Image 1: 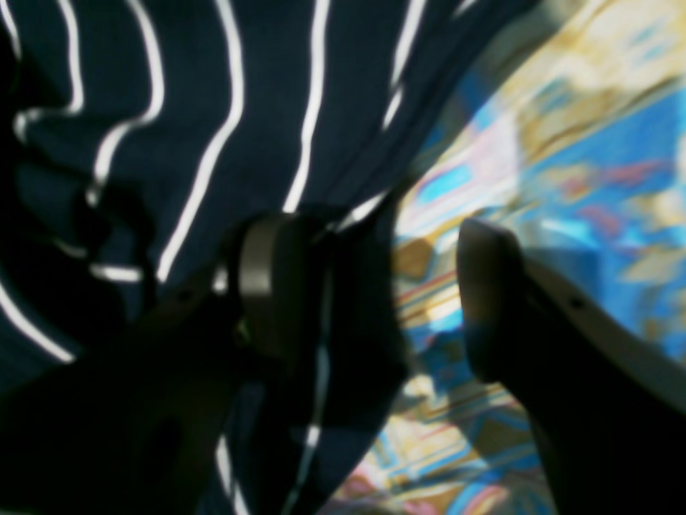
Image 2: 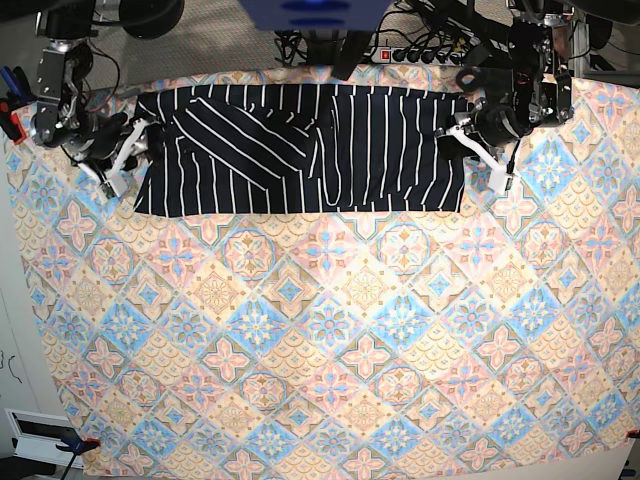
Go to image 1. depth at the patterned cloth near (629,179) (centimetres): 10.7
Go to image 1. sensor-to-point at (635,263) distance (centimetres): 11.1
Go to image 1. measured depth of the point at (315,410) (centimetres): 12.3
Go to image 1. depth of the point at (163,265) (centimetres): 13.0
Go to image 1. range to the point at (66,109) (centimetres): 12.5
